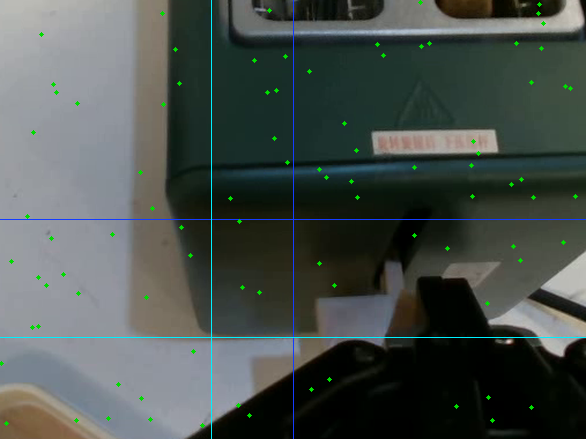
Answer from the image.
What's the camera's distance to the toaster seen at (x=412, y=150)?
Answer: approx. 0.165 m
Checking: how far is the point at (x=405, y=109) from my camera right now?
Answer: approx. 0.169 m
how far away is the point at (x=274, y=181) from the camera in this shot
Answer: approx. 0.164 m
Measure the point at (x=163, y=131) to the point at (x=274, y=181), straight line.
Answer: approx. 0.194 m
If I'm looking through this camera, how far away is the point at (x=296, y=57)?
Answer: approx. 0.173 m
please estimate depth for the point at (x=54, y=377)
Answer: approx. 0.301 m
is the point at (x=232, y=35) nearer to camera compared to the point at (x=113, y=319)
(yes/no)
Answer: yes
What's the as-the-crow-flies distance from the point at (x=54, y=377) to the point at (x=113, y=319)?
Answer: approx. 0.032 m
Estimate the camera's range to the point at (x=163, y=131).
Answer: approx. 0.345 m
